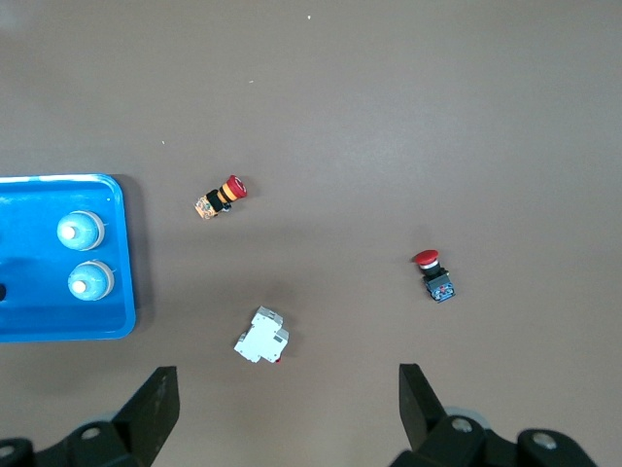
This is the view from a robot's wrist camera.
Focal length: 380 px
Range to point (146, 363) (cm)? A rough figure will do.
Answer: 64 centimetres from the camera.
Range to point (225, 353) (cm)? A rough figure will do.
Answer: 64 centimetres from the camera.
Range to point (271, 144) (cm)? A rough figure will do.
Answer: 59 centimetres from the camera.
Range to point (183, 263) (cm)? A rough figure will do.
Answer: 62 centimetres from the camera.
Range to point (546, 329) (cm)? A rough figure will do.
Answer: 62 centimetres from the camera.
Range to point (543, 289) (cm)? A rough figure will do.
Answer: 61 centimetres from the camera.
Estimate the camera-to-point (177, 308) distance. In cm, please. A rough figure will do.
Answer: I'd estimate 63 centimetres.
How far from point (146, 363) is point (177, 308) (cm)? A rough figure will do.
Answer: The distance is about 11 centimetres.
